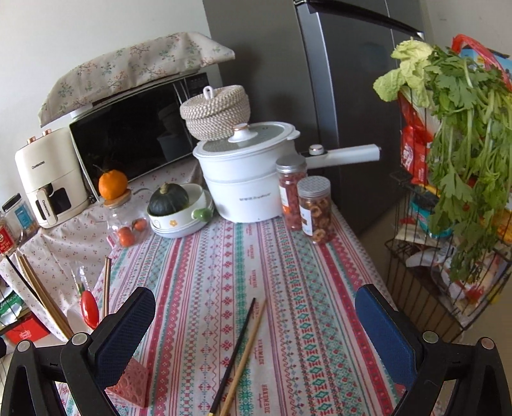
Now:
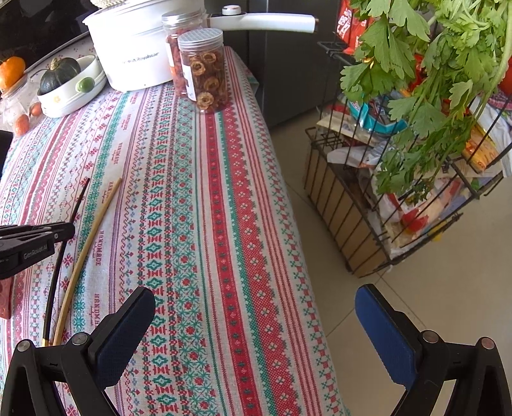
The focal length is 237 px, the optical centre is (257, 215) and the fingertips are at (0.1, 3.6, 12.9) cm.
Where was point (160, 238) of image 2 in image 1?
[313, 340]
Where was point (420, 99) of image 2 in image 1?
[468, 221]
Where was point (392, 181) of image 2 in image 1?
[459, 273]
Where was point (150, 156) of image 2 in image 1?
[286, 281]
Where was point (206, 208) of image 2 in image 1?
[344, 317]
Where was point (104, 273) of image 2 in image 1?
[269, 369]
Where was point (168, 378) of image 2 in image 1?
out of view
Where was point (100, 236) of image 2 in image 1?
[259, 343]
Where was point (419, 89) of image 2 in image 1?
[467, 214]
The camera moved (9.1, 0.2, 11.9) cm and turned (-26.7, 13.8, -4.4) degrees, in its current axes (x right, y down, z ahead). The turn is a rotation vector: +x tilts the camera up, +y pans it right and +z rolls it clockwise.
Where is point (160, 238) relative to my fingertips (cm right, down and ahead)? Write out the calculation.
Same point in image 1: (313, 340)
Lens distortion: too large to triangulate
Depth by eye ≈ 22.4 cm
Right of the camera ≈ -9.8 cm
Down from the camera ≈ 2.3 cm
From the fingertips = (right, down, depth) − fingertips = (-9.8, 2.3, 22.4) − (0.1, 3.6, 12.9) = (-9.9, -1.3, 9.5) cm
Would closing now pinch that exact spot? no
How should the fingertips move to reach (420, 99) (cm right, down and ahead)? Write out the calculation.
Same point in image 1: (468, 221)
Lens distortion: too large to triangulate
Depth by eye ≈ 12.3 cm
Right of the camera ≈ 11.5 cm
Down from the camera ≈ -8.2 cm
From the fingertips = (right, down, depth) − fingertips = (11.5, -8.2, 12.3) − (0.1, 3.6, 12.9) = (11.4, -11.8, -0.6) cm
Would closing now pinch that exact spot? no
